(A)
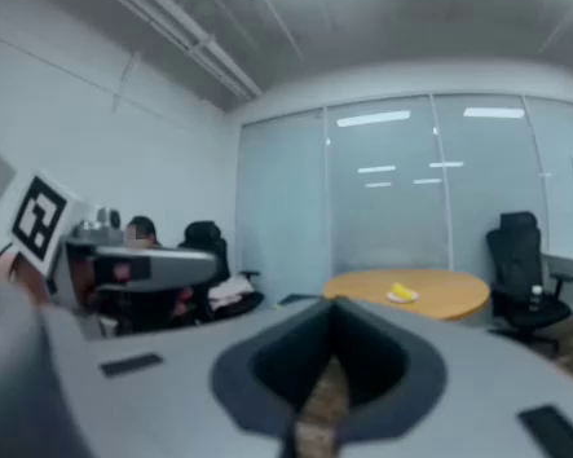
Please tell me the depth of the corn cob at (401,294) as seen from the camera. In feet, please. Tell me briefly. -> 2.7 ft or so.
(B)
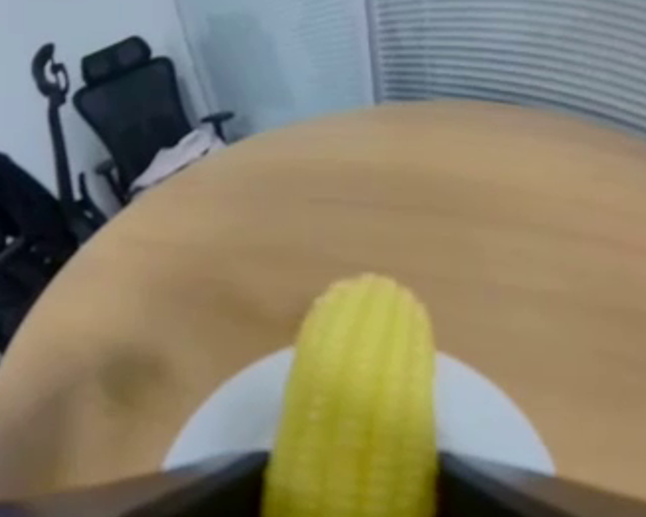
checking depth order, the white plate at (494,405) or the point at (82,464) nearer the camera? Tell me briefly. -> The white plate at (494,405), by the look of it.
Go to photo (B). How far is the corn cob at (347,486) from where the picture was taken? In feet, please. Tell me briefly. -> Depth: 0.2 ft.
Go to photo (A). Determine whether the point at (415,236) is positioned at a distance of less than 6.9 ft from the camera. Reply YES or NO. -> YES.
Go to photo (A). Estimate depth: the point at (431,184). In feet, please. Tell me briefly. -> Approximately 4.4 ft.
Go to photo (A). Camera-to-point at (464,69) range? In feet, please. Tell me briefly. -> Around 3.4 ft.
